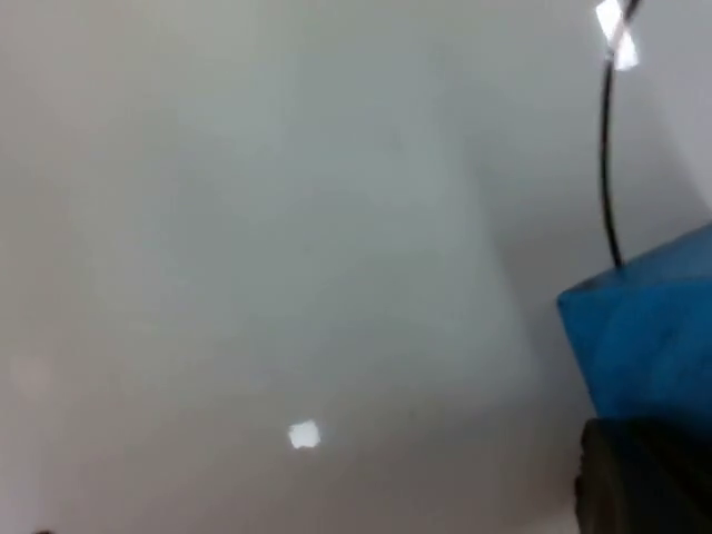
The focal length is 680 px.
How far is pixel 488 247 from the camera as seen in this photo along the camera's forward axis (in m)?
0.13

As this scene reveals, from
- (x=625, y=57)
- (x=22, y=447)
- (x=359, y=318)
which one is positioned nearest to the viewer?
(x=22, y=447)

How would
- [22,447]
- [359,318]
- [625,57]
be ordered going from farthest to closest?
[625,57]
[359,318]
[22,447]

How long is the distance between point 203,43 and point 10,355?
5.7 centimetres

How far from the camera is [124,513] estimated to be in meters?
0.10

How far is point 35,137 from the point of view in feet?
0.33

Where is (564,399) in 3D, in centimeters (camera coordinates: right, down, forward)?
(3.9, 2.3, 13.2)

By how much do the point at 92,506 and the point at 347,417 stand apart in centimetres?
4.1

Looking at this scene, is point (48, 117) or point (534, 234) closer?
point (48, 117)

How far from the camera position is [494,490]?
12.4 centimetres

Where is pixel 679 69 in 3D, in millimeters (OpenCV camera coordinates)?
(72, -47, 155)

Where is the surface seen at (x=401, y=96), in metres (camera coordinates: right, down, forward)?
(0.008, -0.034, 0.126)

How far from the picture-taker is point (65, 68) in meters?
0.10

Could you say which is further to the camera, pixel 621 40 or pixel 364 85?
pixel 621 40

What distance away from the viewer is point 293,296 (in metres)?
0.11

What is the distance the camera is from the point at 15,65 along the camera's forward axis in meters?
0.10

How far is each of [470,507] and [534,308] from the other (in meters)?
0.04

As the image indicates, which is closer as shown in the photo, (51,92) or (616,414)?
(51,92)

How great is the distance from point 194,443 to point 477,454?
5.1cm

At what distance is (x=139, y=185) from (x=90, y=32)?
0.03 m

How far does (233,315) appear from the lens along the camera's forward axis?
0.11m

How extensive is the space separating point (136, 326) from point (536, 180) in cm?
8.1

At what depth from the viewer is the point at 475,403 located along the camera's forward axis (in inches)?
4.90
